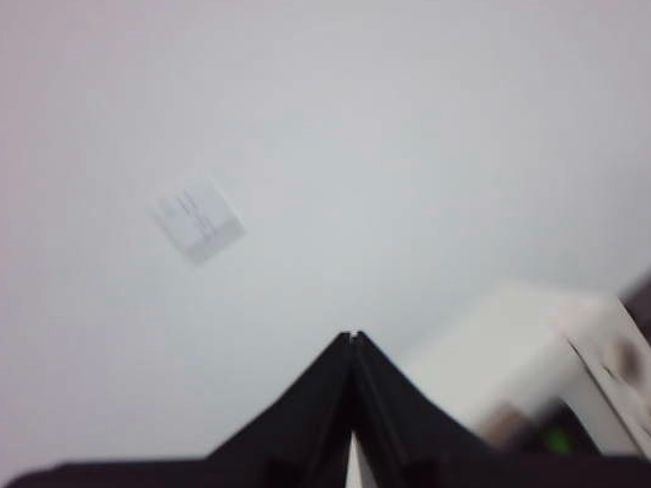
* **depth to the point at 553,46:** 886 mm.
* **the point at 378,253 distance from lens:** 848 mm.
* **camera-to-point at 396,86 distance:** 849 mm.
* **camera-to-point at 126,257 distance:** 793 mm.
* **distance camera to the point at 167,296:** 802 mm.
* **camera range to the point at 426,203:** 859 mm.
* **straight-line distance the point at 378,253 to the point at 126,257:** 361 mm.
